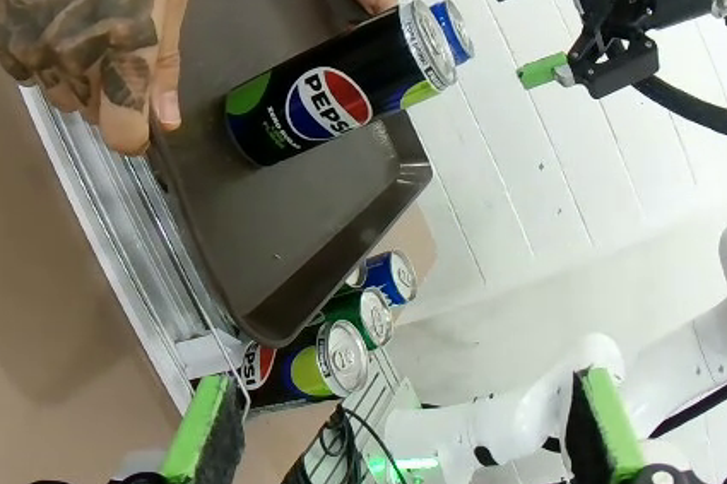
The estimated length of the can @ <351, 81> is 150 mm.
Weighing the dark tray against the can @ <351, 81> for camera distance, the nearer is the can.
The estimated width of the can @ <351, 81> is 55 mm.
